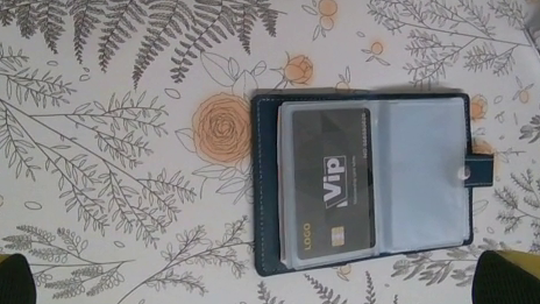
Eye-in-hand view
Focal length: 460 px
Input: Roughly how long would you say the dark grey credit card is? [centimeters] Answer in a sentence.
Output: The maximum extent of the dark grey credit card is roughly 8.4 centimetres.
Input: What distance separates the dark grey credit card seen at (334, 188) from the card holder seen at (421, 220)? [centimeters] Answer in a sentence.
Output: The dark grey credit card seen at (334, 188) and the card holder seen at (421, 220) are 6.4 centimetres apart.
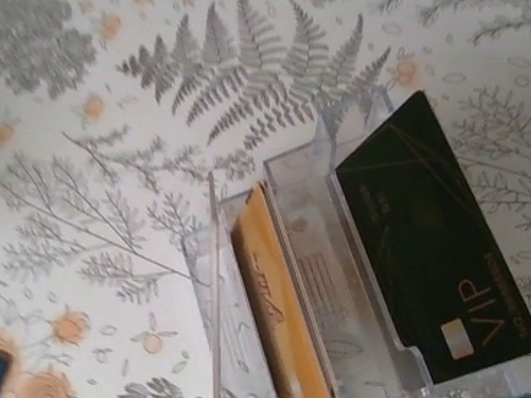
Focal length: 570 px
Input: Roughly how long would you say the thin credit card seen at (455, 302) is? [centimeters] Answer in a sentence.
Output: The maximum extent of the thin credit card seen at (455, 302) is roughly 8.2 centimetres.
